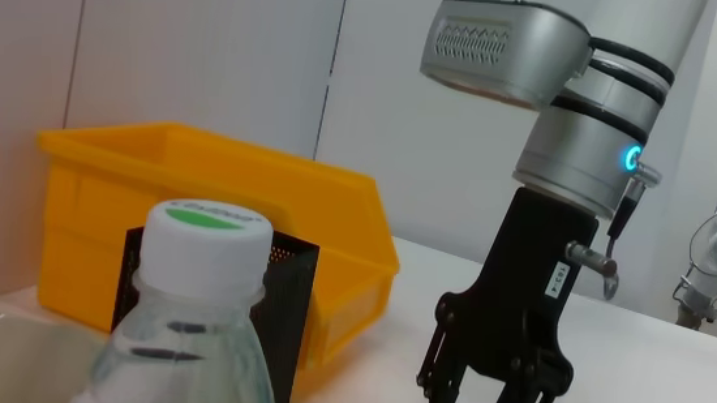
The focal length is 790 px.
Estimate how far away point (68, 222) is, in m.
0.524
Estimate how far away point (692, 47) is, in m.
0.819
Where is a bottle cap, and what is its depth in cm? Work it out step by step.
Location: (206, 248)
Edge pixels: (142, 240), (268, 261)
Span in the image = √((268 − 142)² + (261 − 240)²) = 128 px
Real span ≈ 3.1 cm
Distance from the camera = focal length × real span ÷ span in the image = 790 × 3.1 ÷ 128 = 19.1 cm
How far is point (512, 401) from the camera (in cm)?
39.8
